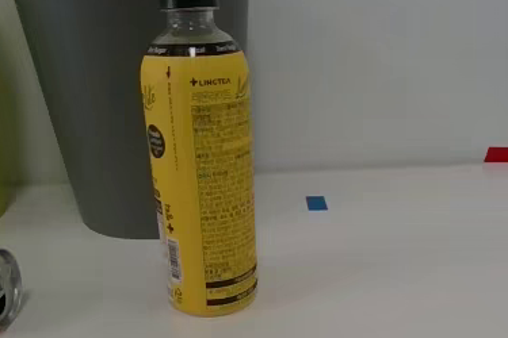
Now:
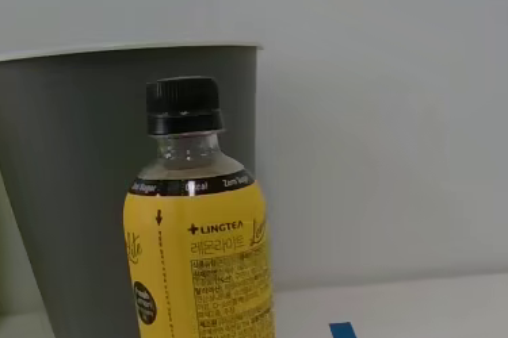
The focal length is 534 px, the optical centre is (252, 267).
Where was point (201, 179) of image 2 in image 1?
[200, 44]
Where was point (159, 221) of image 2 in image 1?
[168, 75]
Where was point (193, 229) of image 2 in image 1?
[193, 81]
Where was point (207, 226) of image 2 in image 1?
[204, 80]
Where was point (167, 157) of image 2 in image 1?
[174, 27]
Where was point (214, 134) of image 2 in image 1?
[210, 10]
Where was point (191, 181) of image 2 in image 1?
[192, 46]
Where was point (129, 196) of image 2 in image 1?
[146, 57]
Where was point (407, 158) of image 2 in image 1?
[384, 54]
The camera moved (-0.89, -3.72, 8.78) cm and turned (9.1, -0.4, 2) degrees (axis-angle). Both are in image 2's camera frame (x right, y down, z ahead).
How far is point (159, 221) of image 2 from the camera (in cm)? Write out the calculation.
Match in image 1: (168, 75)
Lens distortion: small
With the camera's turn undone = (168, 75) rotated by (-9.1, 0.4, -2) degrees = (170, 169)
Parallax in y = 169 - 221 = -52 px
Pixels from centre = 169 - 267 = -98 px
Depth = (focal length · move down - pixels from centre · move ahead) / parallax = (534 · (-3.72) - (-98) · 8.78) / (-52) = (-1986.48 - (-860.44)) / (-52) = -1126.04 / (-52) = 21.7 cm
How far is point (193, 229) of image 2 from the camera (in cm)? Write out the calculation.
Match in image 1: (193, 81)
Lens distortion: small
With the camera's turn undone = (193, 81) rotated by (-9.1, 0.4, -2) degrees = (194, 174)
Parallax in y = 174 - 229 = -55 px
Pixels from centre = 174 - 267 = -93 px
Depth = (focal length · move down - pixels from centre · move ahead) / parallax = (534 · (-3.72) - (-93) · 8.78) / (-55) = (-1986.48 - (-816.54)) / (-55) = -1169.94 / (-55) = 21.3 cm
